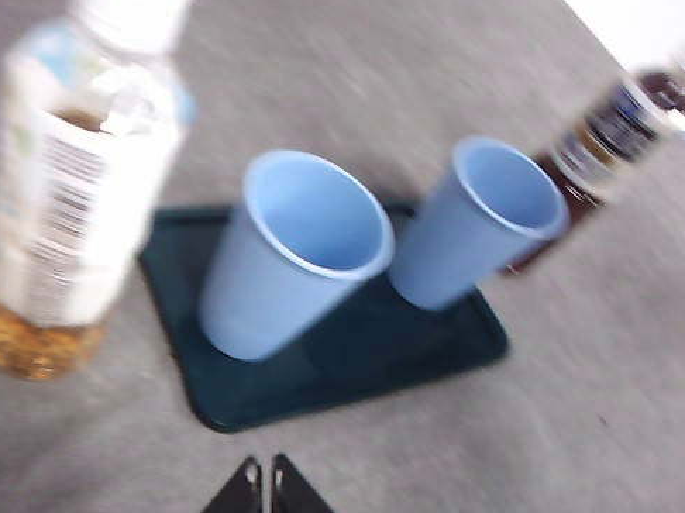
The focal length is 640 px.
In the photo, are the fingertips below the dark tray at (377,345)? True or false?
True.

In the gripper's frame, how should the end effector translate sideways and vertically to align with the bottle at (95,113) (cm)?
Shift 5.8 centimetres left and 6.2 centimetres up.

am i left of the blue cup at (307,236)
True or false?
True

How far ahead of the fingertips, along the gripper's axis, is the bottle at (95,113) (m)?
The bottle at (95,113): 0.118 metres.

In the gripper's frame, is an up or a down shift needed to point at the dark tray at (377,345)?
Move the gripper down.

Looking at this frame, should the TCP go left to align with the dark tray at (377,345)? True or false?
False

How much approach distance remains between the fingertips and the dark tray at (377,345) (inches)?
Approx. 11.9 inches.

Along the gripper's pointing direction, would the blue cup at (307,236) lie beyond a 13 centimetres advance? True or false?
True

